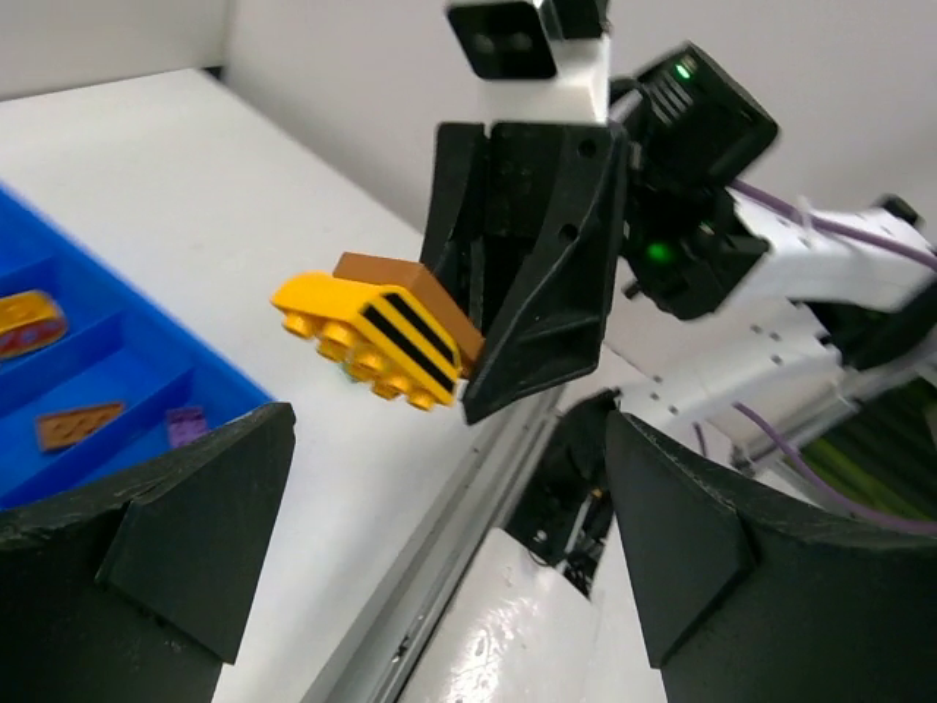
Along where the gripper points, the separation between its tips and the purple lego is 190 mm.
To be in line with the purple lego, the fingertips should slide 244 mm left.
